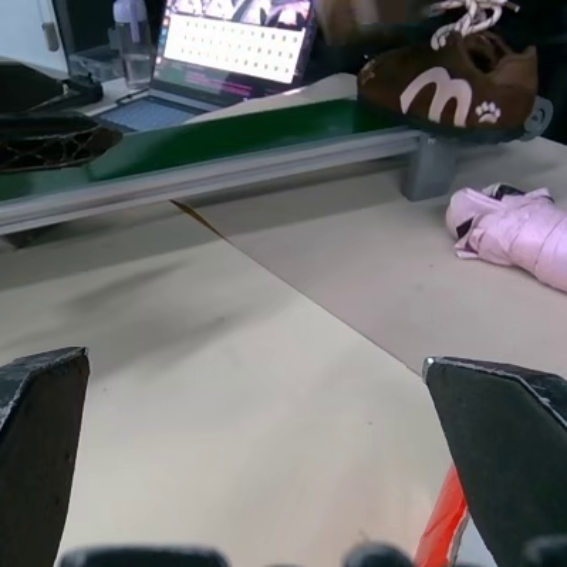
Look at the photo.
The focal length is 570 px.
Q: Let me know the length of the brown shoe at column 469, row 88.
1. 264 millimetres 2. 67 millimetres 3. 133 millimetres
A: 3.
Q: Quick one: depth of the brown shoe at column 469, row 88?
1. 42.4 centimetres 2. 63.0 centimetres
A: 1.
